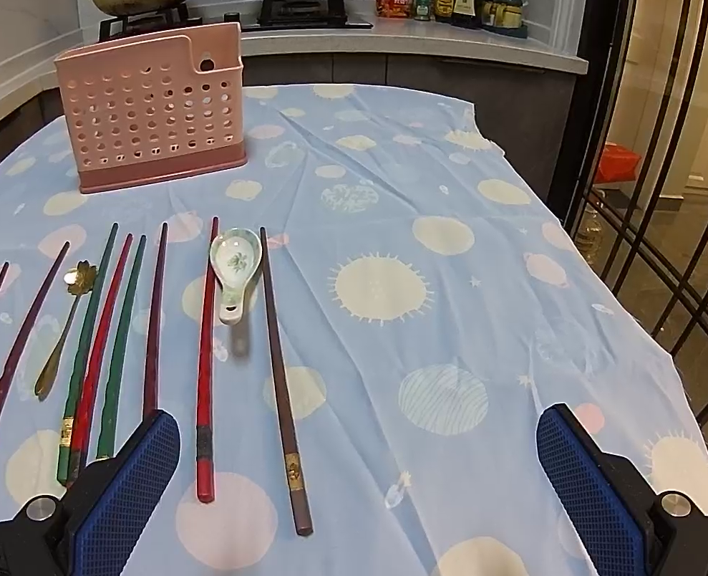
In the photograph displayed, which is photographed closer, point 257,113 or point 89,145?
point 89,145

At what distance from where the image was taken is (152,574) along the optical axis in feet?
0.485

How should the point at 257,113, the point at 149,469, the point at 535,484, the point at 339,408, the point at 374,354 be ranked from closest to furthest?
1. the point at 149,469
2. the point at 535,484
3. the point at 339,408
4. the point at 374,354
5. the point at 257,113

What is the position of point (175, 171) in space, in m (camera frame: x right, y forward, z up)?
(-0.182, 0.418, 0.119)

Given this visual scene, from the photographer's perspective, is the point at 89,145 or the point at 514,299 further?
the point at 89,145

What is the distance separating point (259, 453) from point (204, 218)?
0.731 ft

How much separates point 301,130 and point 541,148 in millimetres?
836

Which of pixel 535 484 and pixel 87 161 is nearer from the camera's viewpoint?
pixel 535 484

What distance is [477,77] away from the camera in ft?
3.079

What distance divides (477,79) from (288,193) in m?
0.766

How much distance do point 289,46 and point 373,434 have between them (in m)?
0.855

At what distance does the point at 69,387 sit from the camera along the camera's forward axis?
218 mm

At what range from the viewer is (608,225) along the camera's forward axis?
1.075 m

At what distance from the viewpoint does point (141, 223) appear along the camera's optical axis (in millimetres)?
351

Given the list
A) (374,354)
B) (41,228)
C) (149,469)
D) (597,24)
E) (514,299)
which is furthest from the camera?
(597,24)

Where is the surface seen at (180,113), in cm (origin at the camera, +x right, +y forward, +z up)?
(-16.7, 38.2, 16.8)

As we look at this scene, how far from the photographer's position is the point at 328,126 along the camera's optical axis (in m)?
0.536

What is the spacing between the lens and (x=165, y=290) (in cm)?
28.9

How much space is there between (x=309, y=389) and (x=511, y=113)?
101.4 cm

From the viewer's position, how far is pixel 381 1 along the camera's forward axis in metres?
1.145

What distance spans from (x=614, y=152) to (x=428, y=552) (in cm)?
154.2

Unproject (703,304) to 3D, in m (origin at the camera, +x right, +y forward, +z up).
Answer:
(0.727, 0.715, -0.034)

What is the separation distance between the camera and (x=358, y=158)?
45.8 centimetres
